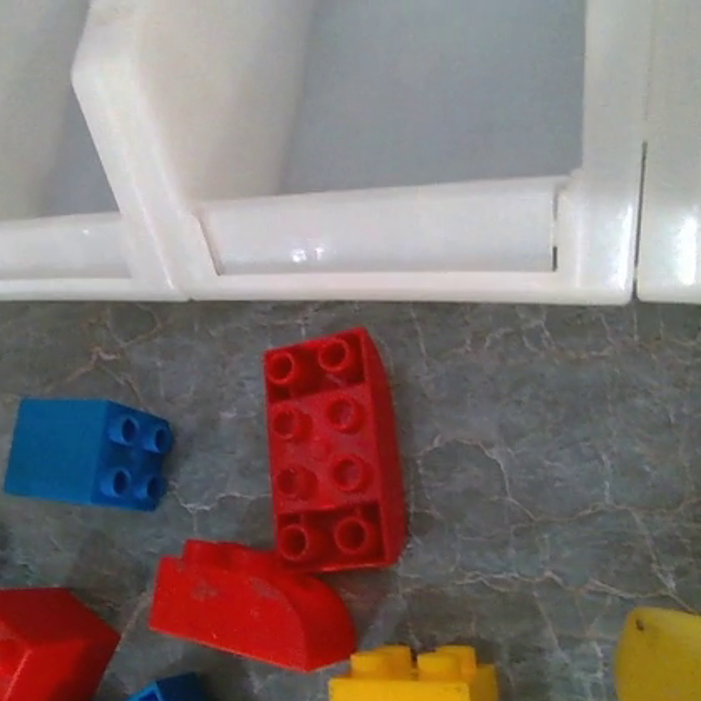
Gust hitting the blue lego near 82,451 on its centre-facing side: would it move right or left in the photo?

left

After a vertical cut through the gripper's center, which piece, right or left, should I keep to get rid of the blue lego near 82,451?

right

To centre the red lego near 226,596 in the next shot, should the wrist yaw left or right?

left

